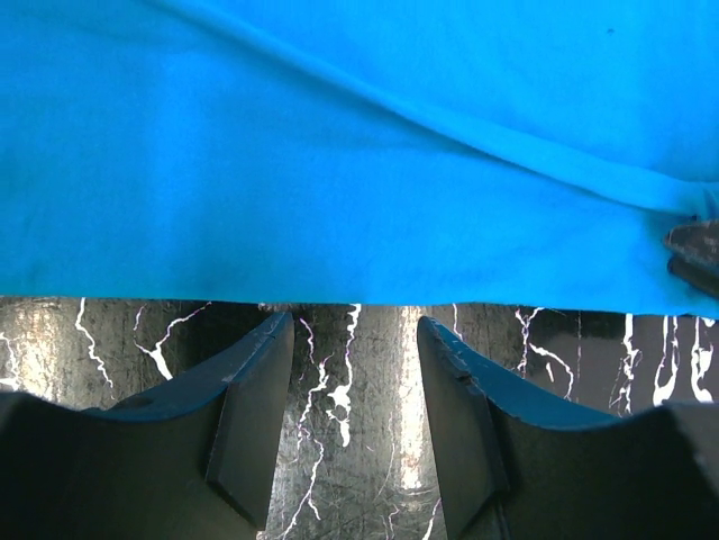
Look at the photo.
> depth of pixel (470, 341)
Somewhere near 0.216 m.
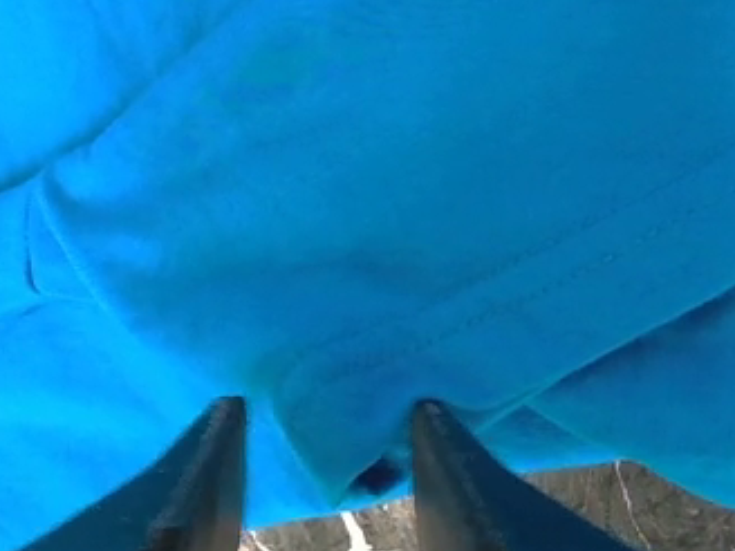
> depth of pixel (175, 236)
Somewhere near 0.160 m.
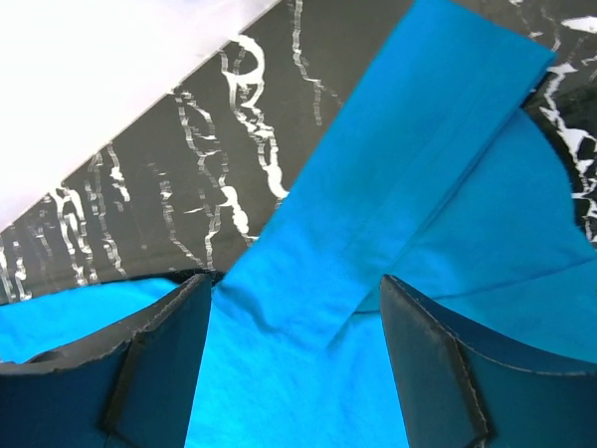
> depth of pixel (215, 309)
Somewhere near 0.236 m.
